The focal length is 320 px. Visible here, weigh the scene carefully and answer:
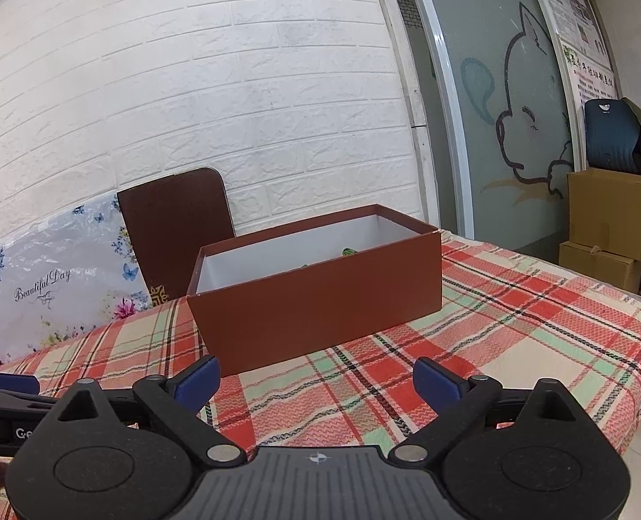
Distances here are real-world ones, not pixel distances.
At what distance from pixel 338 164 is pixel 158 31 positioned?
1.701ft

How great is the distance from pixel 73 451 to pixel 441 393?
0.108m

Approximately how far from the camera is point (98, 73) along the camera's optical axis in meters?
0.455

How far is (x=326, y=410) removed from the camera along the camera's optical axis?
9.43 inches

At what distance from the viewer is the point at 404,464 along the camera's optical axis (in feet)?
0.164

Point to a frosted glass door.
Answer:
(510, 109)

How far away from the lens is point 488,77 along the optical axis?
772mm

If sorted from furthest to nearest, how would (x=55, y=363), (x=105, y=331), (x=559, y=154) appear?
(x=559, y=154) → (x=105, y=331) → (x=55, y=363)

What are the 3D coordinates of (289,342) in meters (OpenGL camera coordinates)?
(-0.032, -0.086, -0.324)

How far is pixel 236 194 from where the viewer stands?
0.621 meters

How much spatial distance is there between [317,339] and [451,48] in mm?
875

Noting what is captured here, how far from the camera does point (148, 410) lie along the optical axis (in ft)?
0.222

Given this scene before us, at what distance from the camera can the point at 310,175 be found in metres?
0.670

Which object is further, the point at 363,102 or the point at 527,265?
the point at 363,102

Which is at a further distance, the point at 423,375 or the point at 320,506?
the point at 423,375

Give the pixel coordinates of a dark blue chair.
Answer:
[609, 131]

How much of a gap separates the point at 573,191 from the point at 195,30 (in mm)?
1294

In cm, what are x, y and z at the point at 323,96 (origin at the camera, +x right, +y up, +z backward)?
(0.6, 36.5, -64.3)

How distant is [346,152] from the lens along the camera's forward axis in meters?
0.689
